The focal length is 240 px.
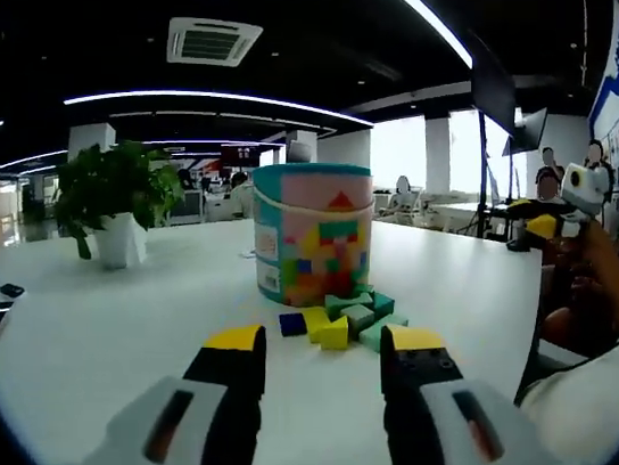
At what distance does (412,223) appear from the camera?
10.858ft

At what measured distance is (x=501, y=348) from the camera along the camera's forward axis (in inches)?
7.49

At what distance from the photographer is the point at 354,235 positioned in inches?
13.04

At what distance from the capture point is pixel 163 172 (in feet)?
1.65

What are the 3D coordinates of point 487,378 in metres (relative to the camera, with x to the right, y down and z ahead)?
(0.173, 0.148, 0.153)

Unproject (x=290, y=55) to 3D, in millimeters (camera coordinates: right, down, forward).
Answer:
(-292, -2501, 2717)

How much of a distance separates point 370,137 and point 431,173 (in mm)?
1938

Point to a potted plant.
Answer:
[114, 203]

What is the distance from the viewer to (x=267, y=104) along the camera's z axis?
476.7 cm

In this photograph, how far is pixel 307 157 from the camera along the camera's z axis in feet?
11.94

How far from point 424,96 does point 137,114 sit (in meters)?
5.94

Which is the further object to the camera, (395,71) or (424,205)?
(424,205)

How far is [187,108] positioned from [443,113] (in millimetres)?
5529

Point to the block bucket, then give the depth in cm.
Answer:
(313, 231), 31.4 cm

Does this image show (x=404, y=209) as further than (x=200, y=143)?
No

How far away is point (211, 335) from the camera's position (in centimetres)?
25.7

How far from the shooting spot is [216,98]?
13.449 feet

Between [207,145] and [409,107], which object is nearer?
[409,107]

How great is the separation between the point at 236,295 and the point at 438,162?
512.9cm
